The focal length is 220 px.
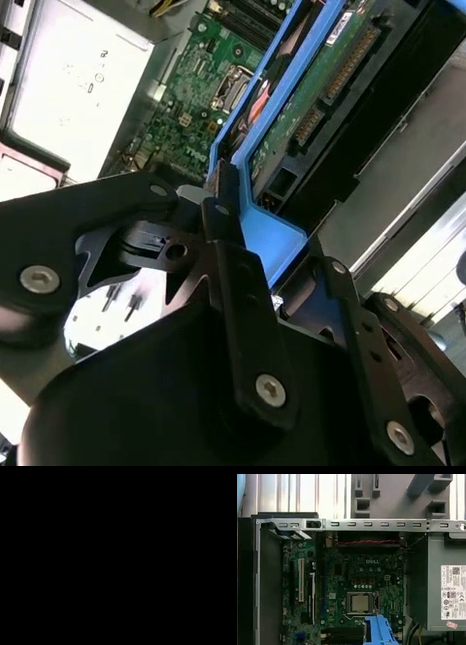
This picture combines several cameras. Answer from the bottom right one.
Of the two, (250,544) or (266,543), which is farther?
(266,543)

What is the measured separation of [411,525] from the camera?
0.301m

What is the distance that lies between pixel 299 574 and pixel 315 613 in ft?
0.326

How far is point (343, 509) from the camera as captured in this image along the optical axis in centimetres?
48.0

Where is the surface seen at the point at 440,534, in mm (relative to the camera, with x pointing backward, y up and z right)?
(-311, 36, 126)

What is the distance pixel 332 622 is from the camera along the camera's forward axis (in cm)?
44.6

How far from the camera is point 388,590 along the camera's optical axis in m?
0.447

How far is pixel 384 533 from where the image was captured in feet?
1.033

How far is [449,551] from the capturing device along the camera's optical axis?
30.9 centimetres

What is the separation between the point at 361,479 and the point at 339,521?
190 millimetres

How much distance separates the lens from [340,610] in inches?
17.61

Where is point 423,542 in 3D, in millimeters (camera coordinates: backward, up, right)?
(-335, 26, 109)

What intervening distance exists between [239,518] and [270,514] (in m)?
0.046

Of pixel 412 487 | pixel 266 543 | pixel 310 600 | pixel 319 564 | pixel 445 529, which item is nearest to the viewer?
pixel 445 529

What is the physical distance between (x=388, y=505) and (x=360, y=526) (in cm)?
19.2

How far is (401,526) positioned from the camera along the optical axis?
302 mm

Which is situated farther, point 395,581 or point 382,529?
point 395,581

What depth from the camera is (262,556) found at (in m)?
0.322

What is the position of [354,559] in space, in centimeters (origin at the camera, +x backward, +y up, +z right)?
(-45.5, -0.2, 0.7)

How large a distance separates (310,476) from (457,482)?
1.026 ft

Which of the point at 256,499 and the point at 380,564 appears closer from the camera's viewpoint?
the point at 380,564

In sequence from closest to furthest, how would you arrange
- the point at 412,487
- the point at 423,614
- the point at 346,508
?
1. the point at 423,614
2. the point at 412,487
3. the point at 346,508

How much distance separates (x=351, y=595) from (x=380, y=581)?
67 mm
